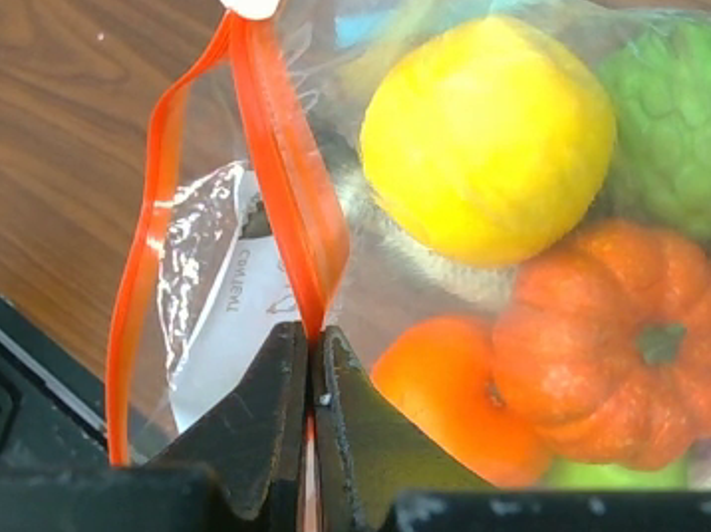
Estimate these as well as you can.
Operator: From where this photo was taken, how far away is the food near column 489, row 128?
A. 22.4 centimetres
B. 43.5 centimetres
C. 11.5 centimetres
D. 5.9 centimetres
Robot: A
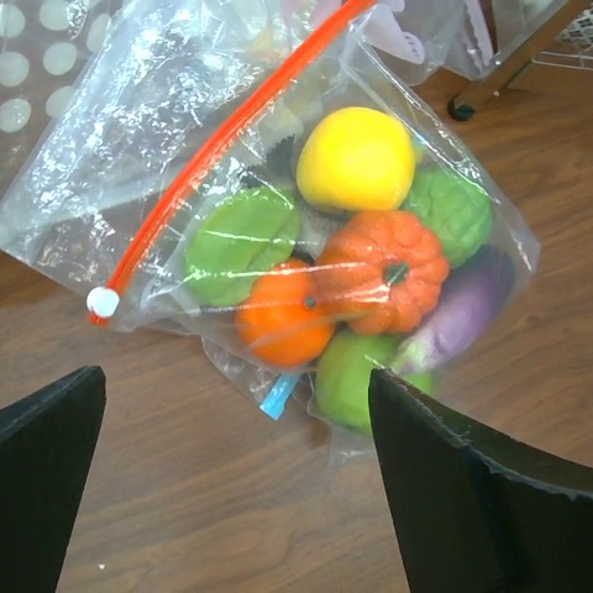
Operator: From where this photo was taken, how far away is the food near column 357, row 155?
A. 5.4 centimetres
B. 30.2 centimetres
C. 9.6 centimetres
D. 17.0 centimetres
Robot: B
